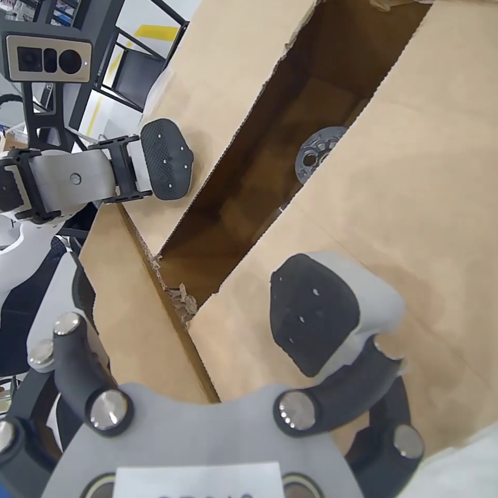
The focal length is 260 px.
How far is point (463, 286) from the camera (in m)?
0.08
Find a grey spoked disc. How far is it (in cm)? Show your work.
Pixel: (314, 154)
Opposite edges: (295, 173), (333, 126)
Size in the image = sqrt((333 - 295)**2 + (173 - 126)**2) = 60 px
Physical size ~ 5.4 cm
Depth = focal length * physical size / size in the image = 260 * 5.4 / 60 = 23.4 cm
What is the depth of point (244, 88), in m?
0.16
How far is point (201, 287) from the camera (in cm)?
23.4
